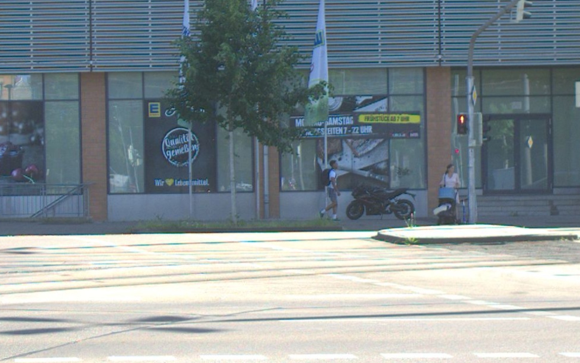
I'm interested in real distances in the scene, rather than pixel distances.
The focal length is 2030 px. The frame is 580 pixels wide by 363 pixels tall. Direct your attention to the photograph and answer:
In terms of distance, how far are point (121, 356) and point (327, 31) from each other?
47699 mm

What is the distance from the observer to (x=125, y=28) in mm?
62373

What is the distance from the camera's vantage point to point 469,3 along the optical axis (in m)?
62.5

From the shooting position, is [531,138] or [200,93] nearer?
[200,93]

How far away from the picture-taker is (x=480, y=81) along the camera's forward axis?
6534 cm

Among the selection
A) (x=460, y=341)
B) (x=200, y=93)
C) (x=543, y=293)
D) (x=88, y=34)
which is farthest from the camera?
(x=88, y=34)

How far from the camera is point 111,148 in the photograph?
63.0 meters

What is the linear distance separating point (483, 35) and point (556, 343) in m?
46.6

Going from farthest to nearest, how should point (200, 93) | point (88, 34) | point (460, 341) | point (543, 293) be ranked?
point (88, 34) → point (200, 93) → point (543, 293) → point (460, 341)

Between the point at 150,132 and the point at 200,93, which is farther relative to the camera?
the point at 150,132

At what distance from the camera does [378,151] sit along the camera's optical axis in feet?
207

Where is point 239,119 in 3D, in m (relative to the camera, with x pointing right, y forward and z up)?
(-1.37, 54.68, 1.65)

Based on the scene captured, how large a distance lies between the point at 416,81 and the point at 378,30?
202 centimetres

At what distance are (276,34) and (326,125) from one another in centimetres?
944

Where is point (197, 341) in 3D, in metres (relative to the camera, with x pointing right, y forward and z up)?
(-0.75, 16.43, -1.29)

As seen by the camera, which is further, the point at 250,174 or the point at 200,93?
the point at 250,174

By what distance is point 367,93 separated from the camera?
207 ft

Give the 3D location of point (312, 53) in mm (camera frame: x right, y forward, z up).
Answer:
(600, 53681, 3361)

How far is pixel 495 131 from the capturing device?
54730 millimetres

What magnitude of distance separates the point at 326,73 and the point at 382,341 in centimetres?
4687

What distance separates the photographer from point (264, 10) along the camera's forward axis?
54.6 meters

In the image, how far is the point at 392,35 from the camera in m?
62.5

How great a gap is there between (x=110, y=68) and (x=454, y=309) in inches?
1724
